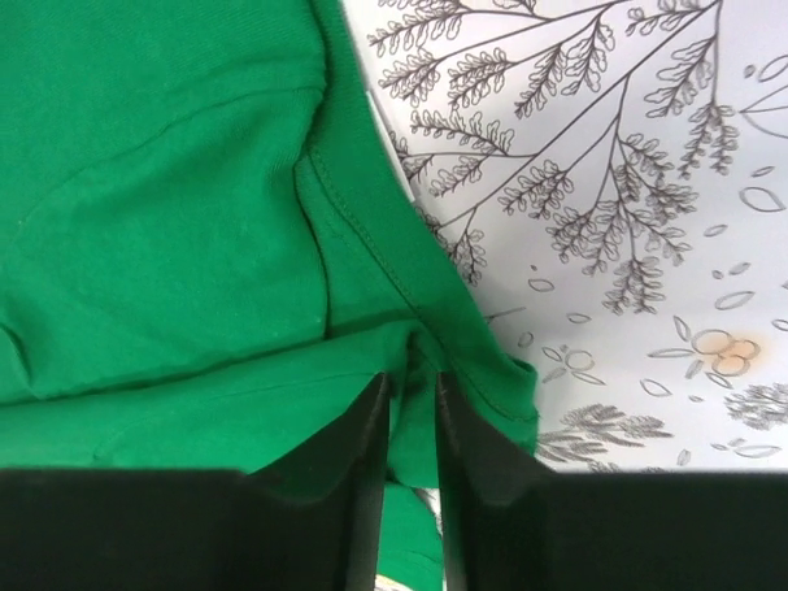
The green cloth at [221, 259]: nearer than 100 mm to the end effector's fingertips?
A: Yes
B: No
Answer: A
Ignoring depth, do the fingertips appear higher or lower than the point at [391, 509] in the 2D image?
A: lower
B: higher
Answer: B
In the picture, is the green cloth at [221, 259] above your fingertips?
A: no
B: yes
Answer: B
